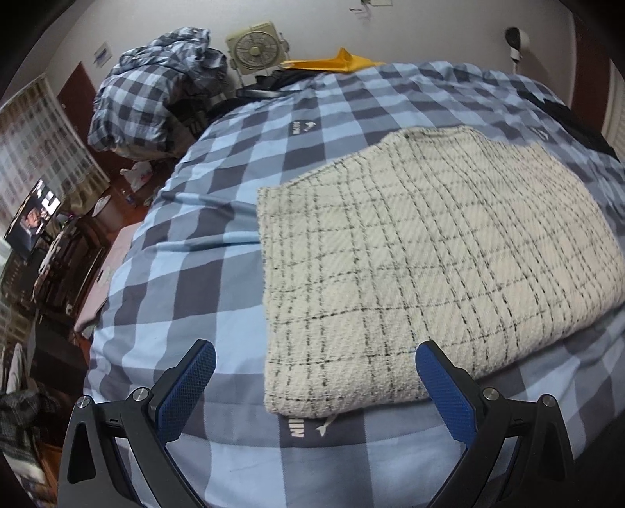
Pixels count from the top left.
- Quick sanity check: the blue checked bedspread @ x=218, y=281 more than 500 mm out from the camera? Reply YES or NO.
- NO
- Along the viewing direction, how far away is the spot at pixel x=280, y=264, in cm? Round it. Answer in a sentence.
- The distance between the lens and the spot at pixel x=280, y=264 is 25 cm.
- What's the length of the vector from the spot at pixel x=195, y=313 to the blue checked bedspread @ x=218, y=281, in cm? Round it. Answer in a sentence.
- Measured in 3D, the distance from the spot at pixel x=195, y=313 to the blue checked bedspread @ x=218, y=281 is 5 cm.
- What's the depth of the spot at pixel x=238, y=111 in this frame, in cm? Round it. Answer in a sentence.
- The spot at pixel x=238, y=111 is at a depth of 70 cm.
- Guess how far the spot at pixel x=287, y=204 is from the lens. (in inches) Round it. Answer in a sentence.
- From the lens, the spot at pixel x=287, y=204 is about 12 in away.
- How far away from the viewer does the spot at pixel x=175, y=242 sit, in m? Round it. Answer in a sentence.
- The distance between the lens and the spot at pixel x=175, y=242 is 0.34 m.
